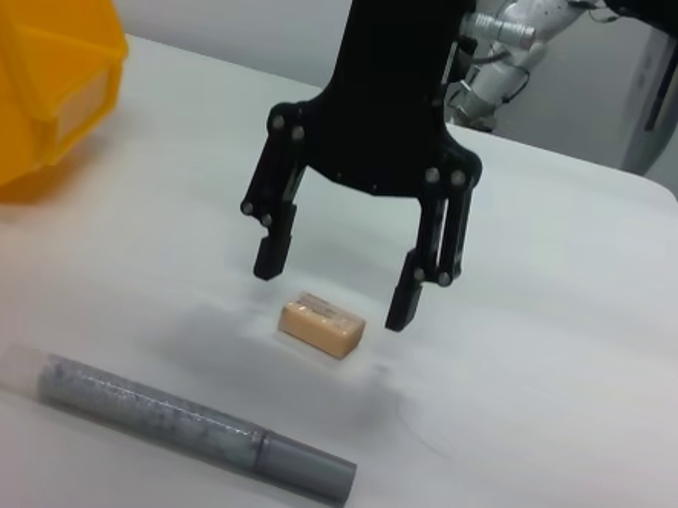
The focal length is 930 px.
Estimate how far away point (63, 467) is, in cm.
30.3
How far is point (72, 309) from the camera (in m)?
0.391
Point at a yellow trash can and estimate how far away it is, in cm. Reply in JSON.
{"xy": [5, 49], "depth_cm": 42.2}
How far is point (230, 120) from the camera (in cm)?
66.8
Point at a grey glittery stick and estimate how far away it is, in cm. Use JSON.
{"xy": [155, 415], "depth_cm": 32.0}
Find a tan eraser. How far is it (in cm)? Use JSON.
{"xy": [328, 328], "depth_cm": 39.7}
